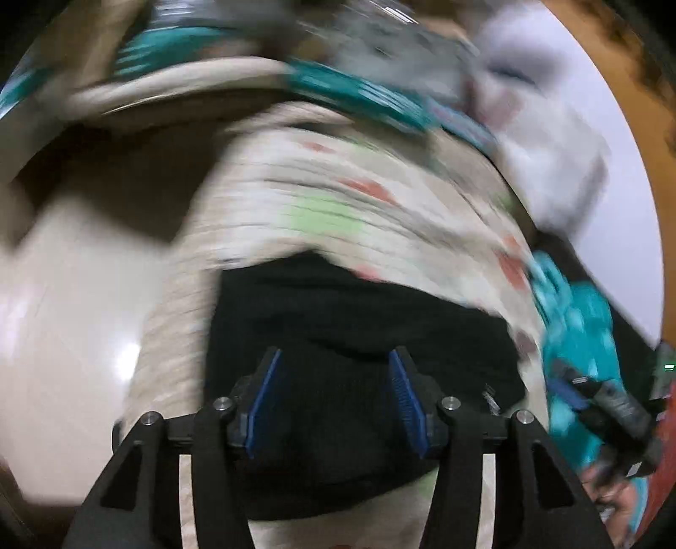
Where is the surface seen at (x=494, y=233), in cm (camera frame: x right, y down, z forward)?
(33.1, -10.7, 46.7)

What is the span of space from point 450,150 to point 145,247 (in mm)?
827

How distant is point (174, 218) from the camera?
632mm

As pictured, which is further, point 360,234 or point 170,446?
point 360,234

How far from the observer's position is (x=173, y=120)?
346 mm

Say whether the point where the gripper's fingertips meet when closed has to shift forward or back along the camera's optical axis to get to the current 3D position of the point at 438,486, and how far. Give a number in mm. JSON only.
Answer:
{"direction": "back", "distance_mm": 83}

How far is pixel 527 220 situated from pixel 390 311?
1.988 ft

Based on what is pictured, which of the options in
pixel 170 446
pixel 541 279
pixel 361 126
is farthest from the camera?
pixel 361 126

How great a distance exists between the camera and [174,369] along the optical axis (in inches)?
7.21

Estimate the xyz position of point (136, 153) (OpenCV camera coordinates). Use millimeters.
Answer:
(-792, -519, 696)

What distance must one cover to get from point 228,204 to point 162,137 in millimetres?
908

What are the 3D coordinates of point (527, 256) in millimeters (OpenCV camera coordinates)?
(404, -60, 443)

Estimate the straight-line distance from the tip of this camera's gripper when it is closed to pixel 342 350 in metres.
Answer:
0.085

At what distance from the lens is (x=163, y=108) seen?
1.025 feet

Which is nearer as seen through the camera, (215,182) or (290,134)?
(215,182)

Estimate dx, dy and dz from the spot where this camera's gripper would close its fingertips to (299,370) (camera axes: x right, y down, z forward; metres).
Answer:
(-0.029, 0.033, 0.063)

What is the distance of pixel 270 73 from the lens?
355 mm

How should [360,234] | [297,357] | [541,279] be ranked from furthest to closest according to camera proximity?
[541,279] → [360,234] → [297,357]

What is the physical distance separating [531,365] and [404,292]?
28.5 cm

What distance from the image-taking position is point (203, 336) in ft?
0.659

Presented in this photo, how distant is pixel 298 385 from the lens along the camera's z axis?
0.612 feet

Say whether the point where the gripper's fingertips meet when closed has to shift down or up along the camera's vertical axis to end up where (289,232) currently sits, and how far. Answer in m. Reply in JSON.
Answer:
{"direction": "up", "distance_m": 0.092}

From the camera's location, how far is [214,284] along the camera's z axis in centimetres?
22.8

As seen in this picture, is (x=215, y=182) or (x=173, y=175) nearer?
(x=215, y=182)

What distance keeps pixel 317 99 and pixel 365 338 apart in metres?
0.466

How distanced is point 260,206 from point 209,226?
0.066 m

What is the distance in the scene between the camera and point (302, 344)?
207mm
